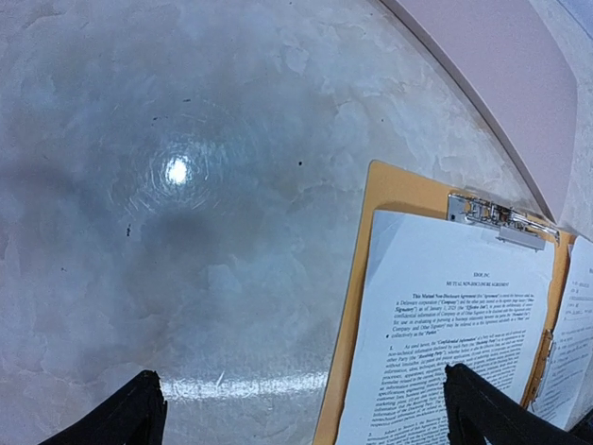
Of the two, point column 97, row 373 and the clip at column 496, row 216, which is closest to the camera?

point column 97, row 373

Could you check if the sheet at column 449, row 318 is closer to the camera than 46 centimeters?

yes

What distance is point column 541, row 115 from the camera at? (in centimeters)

approx. 25.2 centimeters

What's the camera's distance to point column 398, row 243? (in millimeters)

approx. 206 millimeters

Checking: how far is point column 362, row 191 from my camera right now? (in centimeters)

approx. 19.6 centimeters

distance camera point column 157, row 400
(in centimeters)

approx. 9.1 centimeters

